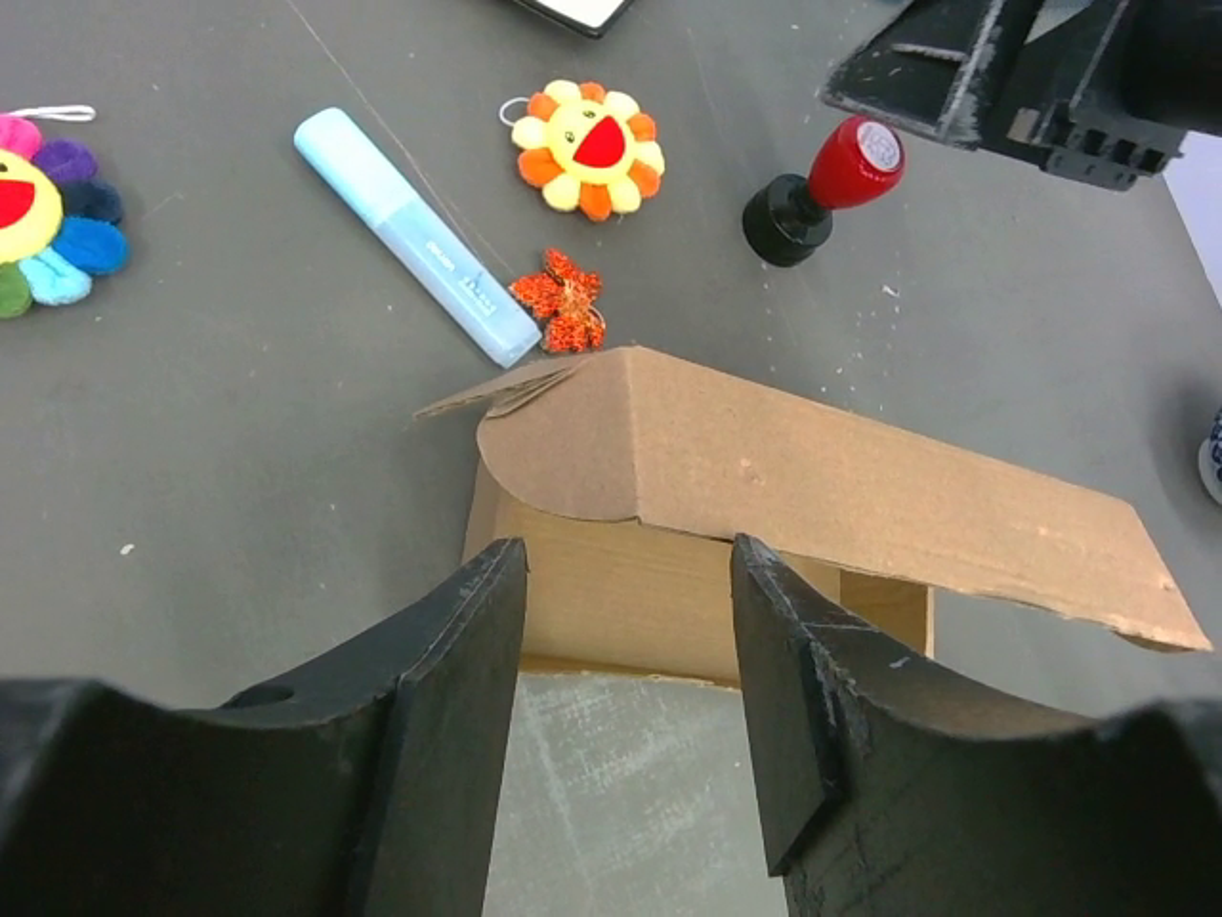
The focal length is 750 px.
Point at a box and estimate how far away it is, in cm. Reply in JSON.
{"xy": [631, 459], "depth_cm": 15.0}
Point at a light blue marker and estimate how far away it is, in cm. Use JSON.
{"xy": [329, 138], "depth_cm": 27.6}
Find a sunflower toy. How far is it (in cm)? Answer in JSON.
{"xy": [62, 239], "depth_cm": 23.6}
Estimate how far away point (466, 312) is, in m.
0.29
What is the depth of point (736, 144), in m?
0.39
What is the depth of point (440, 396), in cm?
29.1
